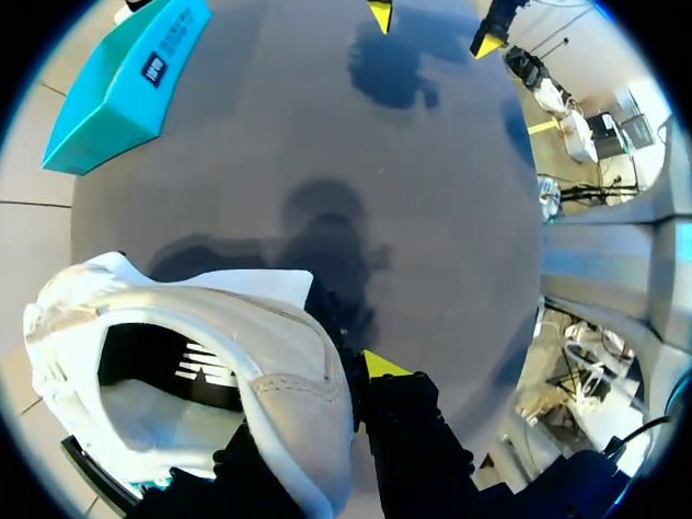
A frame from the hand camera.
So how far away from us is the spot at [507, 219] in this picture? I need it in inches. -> 11.5 in
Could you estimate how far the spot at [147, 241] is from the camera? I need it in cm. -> 25.3 cm
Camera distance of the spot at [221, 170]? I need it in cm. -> 25.7 cm
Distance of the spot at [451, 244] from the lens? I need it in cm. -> 28.7 cm
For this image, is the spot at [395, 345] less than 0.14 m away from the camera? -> No
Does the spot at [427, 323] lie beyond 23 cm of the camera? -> Yes
